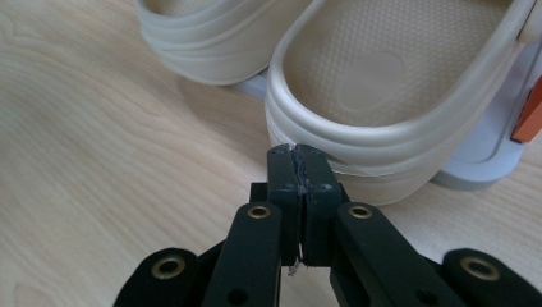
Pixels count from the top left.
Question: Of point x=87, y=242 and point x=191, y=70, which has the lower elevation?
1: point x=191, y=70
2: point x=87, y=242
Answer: 2

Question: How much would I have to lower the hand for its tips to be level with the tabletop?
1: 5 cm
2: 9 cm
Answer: 1

